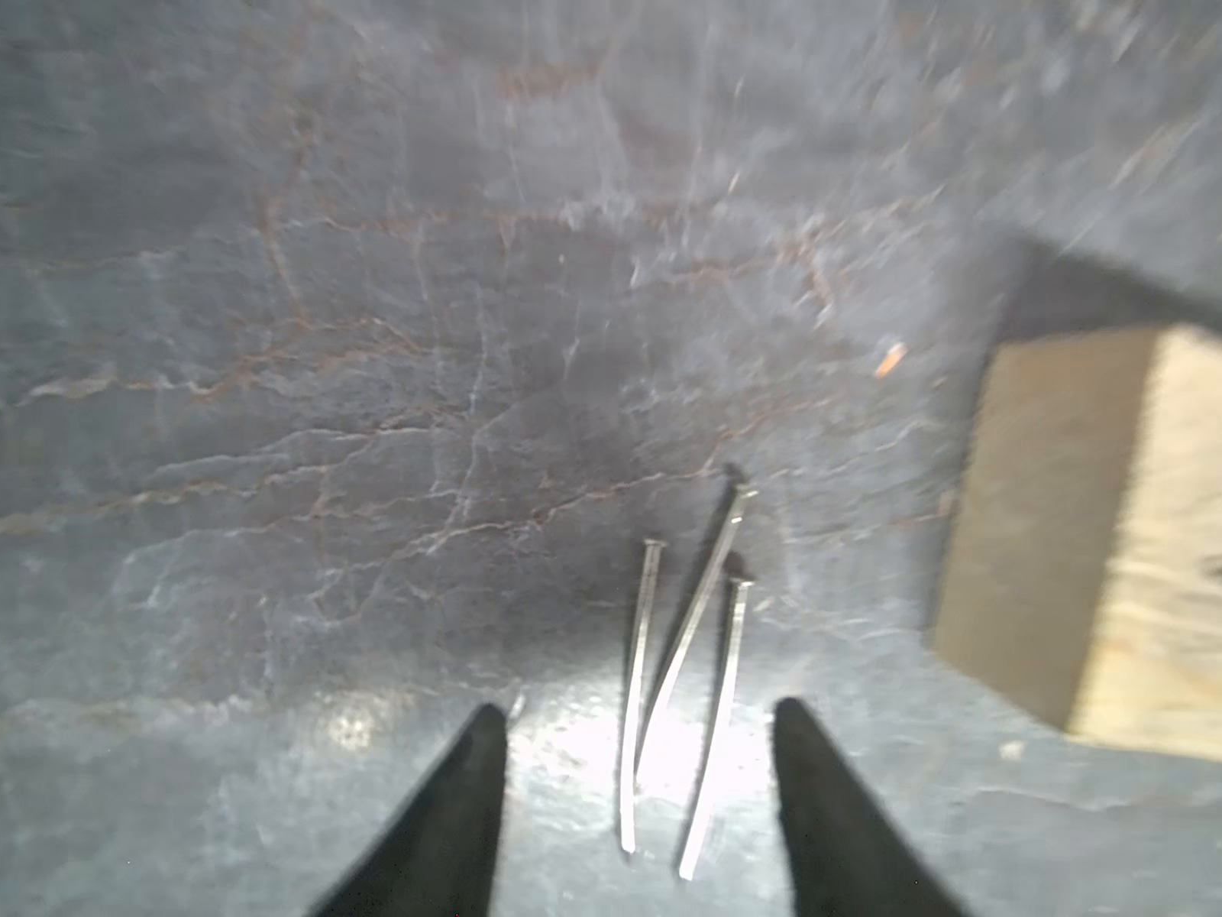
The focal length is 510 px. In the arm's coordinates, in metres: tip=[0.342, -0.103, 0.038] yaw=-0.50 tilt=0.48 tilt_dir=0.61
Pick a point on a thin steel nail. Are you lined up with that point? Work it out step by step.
Thin steel nail: pixel (653, 545)
Spot straight below the gripper: (612, 671)
Gap right in the image ≈ 0.010 m
Gap up in the image ≈ 0.028 m
Image right, in the arm's axes = (cos(yaw), sin(yaw)) = (cos(-0.50), sin(-0.50)) = (0.878, -0.479)
Image up, in the arm's axes = (-sin(yaw), cos(yaw)) = (0.479, 0.878)
Move = gap right * image right + gap up * image up = 0.010 * (0.878, -0.479) + 0.028 * (0.479, 0.878) = (0.022, 0.020) m
New position = tip + move = (0.342, -0.103) + (0.022, 0.020) = (0.364, -0.083) m
Distance to move = sqrt(0.022^2 + 0.020^2) = 0.030 m
Lined up (within 0.02 m)? 0.030 >= 0.02, so no
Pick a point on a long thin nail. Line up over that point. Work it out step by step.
Long thin nail: pixel (745, 491)
Spot straight below the gripper: (612, 671)
Gap right in the image ≈ 0.032 m
Gap up in the image ≈ 0.039 m
Image right, in the arm's axes = (cos(yaw), sin(yaw)) = (cos(-0.50), sin(-0.50)) = (0.878, -0.479)
Image up, in the arm's axes = (-sin(yaw), cos(yaw)) = (0.479, 0.878)
Move = gap right * image right + gap up * image up = 0.032 * (0.878, -0.479) + 0.039 * (0.479, 0.878) = (0.047, 0.019) m
New position = tip + move = (0.342, -0.103) + (0.047, 0.019) = (0.389, -0.084) m
Distance to move = sqrt(0.047^2 + 0.019^2) = 0.051 m
Lined up before the move (within 0.02 m)? 0.051 >= 0.02, so no
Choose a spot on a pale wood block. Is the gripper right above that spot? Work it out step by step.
Pale wood block: pixel (1152, 594)
Spot straight below the gripper: (612, 671)
Gap right in the image ≈ 0.101 m
Gap up in the image ≈ 0.022 m
Image right, in the arm's axes = (cos(yaw), sin(yaw)) = (cos(-0.50), sin(-0.50)) = (0.878, -0.479)
Image up, in the arm's axes = (-sin(yaw), cos(yaw)) = (0.479, 0.878)
Move = gap right * image right + gap up * image up = 0.101 * (0.878, -0.479) + 0.022 * (0.479, 0.878) = (0.099, -0.029) m
New position = tip + move = (0.342, -0.103) + (0.099, -0.029) = (0.441, -0.132) m
Distance to move = sqrt(0.099^2 + (-0.029)^2) = 0.103 m
Lined up (within 0.02 m)? 0.103 >= 0.02, so no
